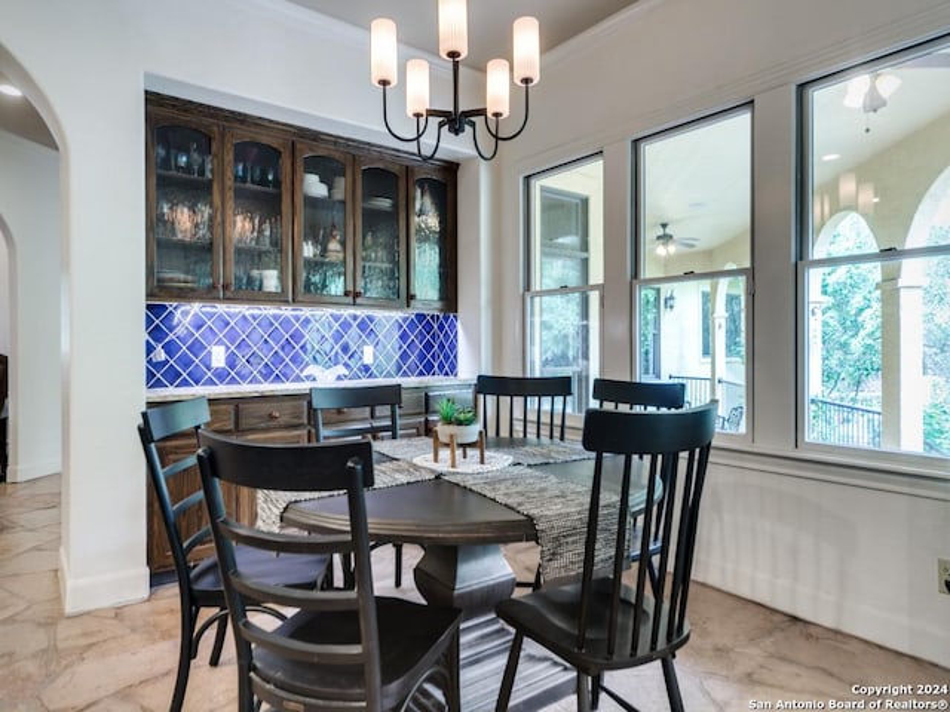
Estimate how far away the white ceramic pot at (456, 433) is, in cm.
190.1
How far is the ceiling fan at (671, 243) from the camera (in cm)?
316.2
